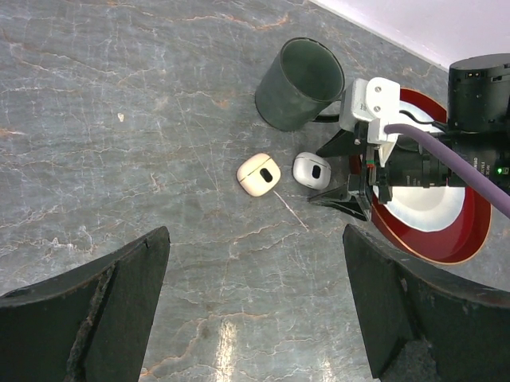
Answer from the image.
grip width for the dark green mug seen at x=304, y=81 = 8.4 cm
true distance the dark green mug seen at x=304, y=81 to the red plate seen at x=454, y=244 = 36.1 cm
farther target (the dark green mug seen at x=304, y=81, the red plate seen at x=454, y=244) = the red plate
